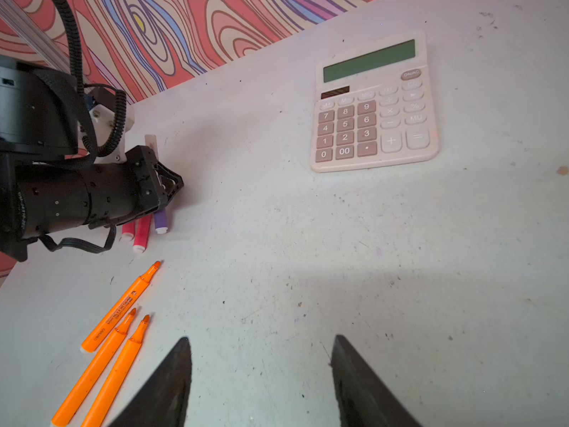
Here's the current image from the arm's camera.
Query: How far left/right must the TCP travel to sit in line with the orange pen @ (94, 338)? In mm, please.
Result: Left: 184 mm
Query: How far forward must the end effector still travel before its fingertips draw even with the orange pen @ (94, 338)? In mm, please.
Result: 124 mm
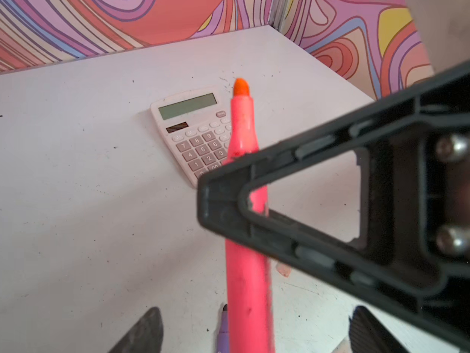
Query: How far left/right must the TCP travel to sit in line with the hot pink plastic pen @ (248, 265)? In mm, please.
Result: Left: 2 mm
Query: How far forward must the end effector still travel before its fingertips draw even with the calculator @ (193, 119)? In mm, please.
Result: 335 mm
